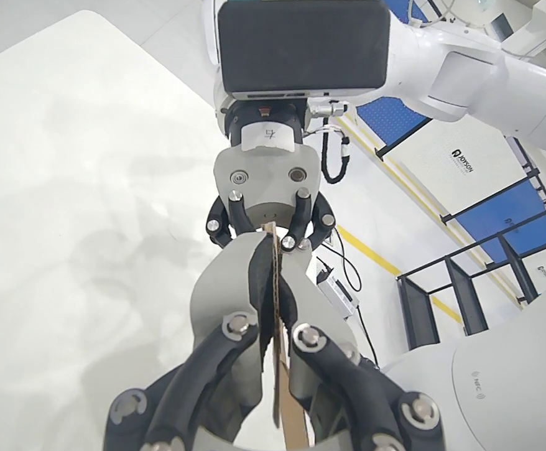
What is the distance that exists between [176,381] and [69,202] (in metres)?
0.355

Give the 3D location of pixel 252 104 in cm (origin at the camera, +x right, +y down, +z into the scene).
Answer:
(-1.4, -8.4, 21.7)

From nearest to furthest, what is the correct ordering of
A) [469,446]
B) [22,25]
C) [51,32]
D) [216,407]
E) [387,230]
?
[216,407]
[469,446]
[51,32]
[22,25]
[387,230]

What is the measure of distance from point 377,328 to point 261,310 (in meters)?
1.843

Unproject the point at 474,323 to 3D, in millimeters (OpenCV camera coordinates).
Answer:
(1179, 566, 1638)

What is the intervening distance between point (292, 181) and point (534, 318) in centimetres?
40.6

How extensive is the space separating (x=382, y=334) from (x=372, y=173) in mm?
1708

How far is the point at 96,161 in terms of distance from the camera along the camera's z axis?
0.396m

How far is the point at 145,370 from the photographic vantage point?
0.305 m

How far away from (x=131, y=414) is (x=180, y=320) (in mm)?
320

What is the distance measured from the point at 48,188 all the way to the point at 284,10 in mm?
345

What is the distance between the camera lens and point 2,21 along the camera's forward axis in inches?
44.44

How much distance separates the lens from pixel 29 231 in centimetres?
30.0

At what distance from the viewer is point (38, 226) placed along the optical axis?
308mm

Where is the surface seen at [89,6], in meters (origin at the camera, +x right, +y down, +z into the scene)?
(-0.912, -1.093, 1.518)

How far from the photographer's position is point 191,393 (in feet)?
0.216

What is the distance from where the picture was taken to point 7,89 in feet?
1.177

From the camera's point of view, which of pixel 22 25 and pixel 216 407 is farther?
pixel 22 25

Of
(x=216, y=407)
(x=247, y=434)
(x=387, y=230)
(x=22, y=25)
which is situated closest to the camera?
(x=216, y=407)

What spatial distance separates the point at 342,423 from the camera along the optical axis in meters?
0.066

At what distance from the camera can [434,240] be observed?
3187 mm

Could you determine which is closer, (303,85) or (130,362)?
(303,85)

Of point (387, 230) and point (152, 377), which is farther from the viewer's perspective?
point (387, 230)
